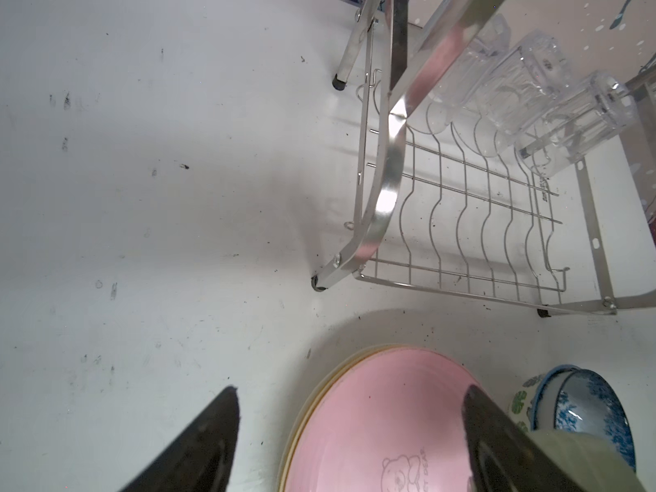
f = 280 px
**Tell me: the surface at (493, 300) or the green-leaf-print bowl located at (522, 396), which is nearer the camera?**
the green-leaf-print bowl located at (522, 396)

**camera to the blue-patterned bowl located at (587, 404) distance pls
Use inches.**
10.8in

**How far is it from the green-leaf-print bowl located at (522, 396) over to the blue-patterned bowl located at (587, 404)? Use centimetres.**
7.9cm

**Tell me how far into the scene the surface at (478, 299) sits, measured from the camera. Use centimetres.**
32.2cm

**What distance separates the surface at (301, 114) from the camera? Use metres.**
0.309m

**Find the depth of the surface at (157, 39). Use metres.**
0.281m

